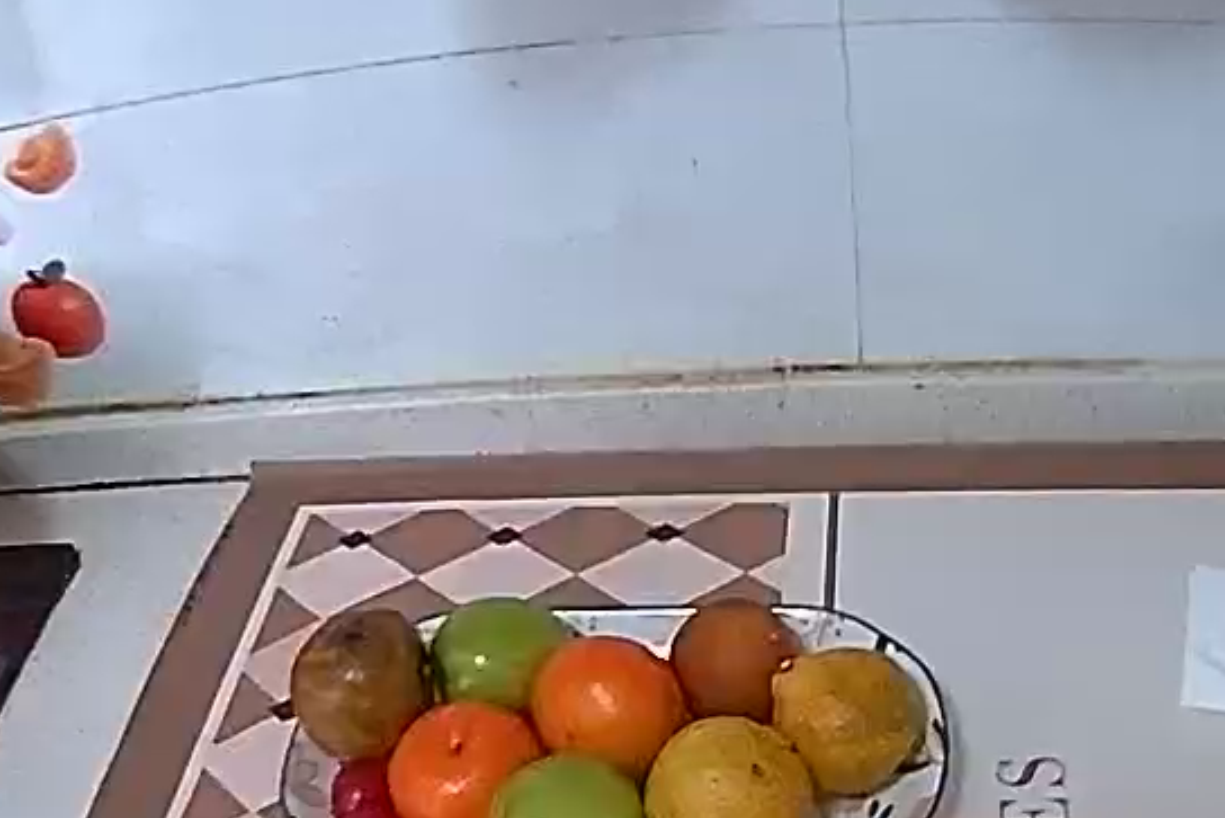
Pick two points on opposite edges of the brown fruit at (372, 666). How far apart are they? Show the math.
Actual size ≈ 6.0 cm
Edge pixels: (307, 733), (412, 627)
Size in the image = √((412 − 307)² + (733 − 627)²) = 149 px
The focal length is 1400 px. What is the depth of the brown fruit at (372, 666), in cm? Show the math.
Distance = focal length × actual size ÷ size in the image = 1400 × 6.0 ÷ 149 = 56.4 cm
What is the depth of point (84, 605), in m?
0.690
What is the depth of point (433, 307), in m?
0.692
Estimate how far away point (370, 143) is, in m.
0.626
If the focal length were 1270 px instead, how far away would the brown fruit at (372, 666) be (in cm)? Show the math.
Distance = focal length × actual size ÷ size in the image = 1270 × 6.0 ÷ 149 = 51.1 cm
